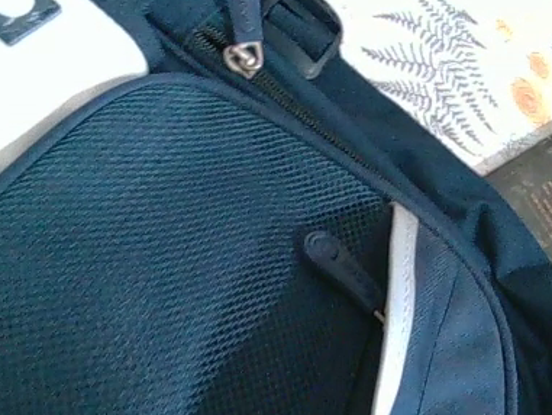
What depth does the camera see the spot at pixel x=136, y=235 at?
14.7 cm
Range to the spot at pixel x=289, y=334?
15.0 cm
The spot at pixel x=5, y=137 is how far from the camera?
15.0 cm
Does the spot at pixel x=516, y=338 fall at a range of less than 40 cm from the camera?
yes
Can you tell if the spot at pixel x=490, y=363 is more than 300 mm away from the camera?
no
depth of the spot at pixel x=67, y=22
17.9 cm
